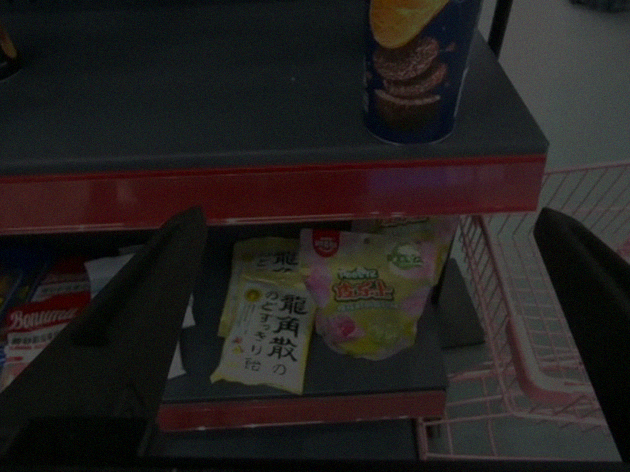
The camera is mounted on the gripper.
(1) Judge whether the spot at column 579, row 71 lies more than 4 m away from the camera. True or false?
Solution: false
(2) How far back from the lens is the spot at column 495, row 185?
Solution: It's 0.30 m away.
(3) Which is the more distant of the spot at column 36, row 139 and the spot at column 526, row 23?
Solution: That's the spot at column 526, row 23.
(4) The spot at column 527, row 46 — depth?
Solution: About 2.35 m.
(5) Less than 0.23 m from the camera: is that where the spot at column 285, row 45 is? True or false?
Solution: false
